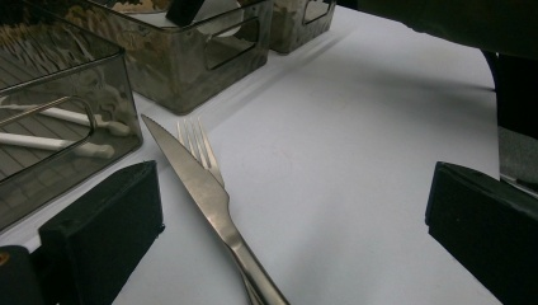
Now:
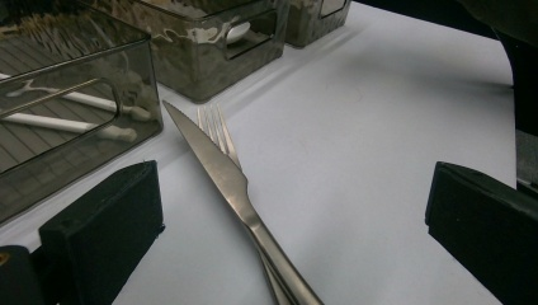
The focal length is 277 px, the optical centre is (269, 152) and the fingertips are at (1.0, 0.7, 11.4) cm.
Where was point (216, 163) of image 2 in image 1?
[196, 179]
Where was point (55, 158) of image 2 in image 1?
[27, 178]
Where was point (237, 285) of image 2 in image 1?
out of view
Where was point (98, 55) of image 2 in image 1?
[68, 72]
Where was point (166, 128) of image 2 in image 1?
[146, 143]
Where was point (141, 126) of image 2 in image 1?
[119, 141]
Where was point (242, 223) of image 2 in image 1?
[223, 243]
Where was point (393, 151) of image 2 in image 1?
[382, 157]
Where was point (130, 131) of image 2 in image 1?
[107, 147]
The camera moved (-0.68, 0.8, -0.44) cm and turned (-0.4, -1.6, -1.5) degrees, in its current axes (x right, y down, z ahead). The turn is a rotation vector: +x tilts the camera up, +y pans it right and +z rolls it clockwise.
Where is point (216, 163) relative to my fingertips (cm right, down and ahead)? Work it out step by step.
Match in image 1: (196, 179)
Lens distortion: small
Without the rotation = (196, 179) rotated by (0.4, 1.6, 1.5) degrees = (204, 175)
Parallax in x = 204 - 216 = -12 px
Pixels from centre = 204 - 269 = -65 px
Depth = (focal length · move right - pixels from centre · move ahead) / parallax = (277 · (-0.68) - (-65) · (-0.44)) / (-12) = (-188.36 - 28.6) / (-12) = -216.96 / (-12) = 18.1 cm
Right of the camera = (x - centre x) · depth / focal length = (216 - 269) · 18.1 / 277 = -3.5 cm
Down from the camera = (y - centre y) · depth / focal length = (163 - 152) · 18.1 / 277 = 0.7 cm
Offset = (right, down, depth) - fingertips = (-3.5, 0.7, 18.1) - (1.0, 0.7, 11.4) = (-4.5, 0.0, 6.7) cm
Between the fingers? no
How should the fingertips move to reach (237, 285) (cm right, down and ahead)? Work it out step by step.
Match in image 1: out of view, so can't triangulate
Depth ≈ 14.9 cm
Right of the camera = (x - centre x) · depth / focal length = (237 - 269) · 14.9 / 277 = -1.7 cm
Down from the camera = (y - centre y) · depth / focal length = (285 - 152) · 14.9 / 277 = 7.2 cm
Offset = (right, down, depth) - fingertips = (-1.7, 7.2, 14.9) - (1.0, 0.7, 11.4) = (-2.7, 6.5, 3.5) cm
Between the fingers? no
